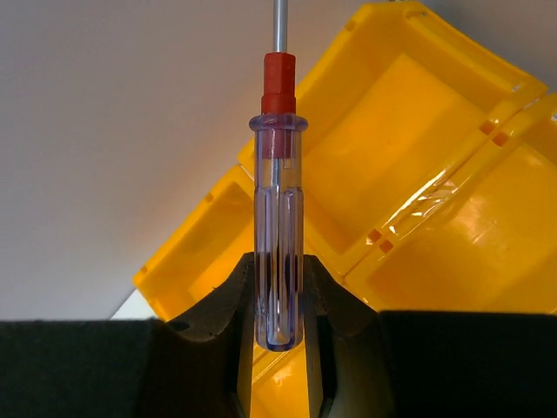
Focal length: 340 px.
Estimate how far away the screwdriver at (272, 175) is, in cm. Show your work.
Actual span ≈ 1.7 cm
Opposite edges: (255, 175), (301, 175)
Apparent span = 301 − 255 = 46 px
Depth = focal length × actual span / apparent span = 340 × 1.7 / 46 = 12.6 cm
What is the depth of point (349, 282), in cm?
22.1
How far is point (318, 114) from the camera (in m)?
0.281
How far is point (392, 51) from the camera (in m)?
0.282
